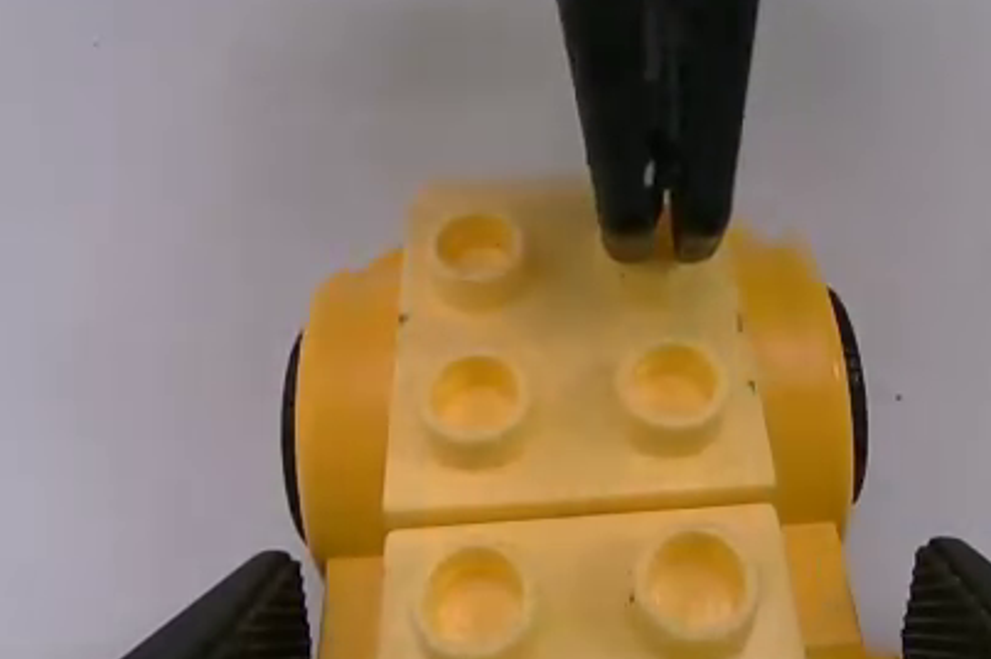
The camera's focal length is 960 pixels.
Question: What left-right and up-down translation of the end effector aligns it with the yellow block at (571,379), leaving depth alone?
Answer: 0.4 centimeters to the left, 2.5 centimeters up

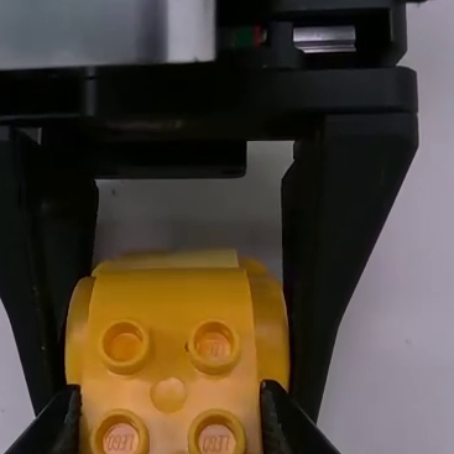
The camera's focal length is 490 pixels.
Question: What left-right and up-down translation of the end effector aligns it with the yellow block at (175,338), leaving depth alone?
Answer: 0.0 centimeters to the right, 1.5 centimeters up

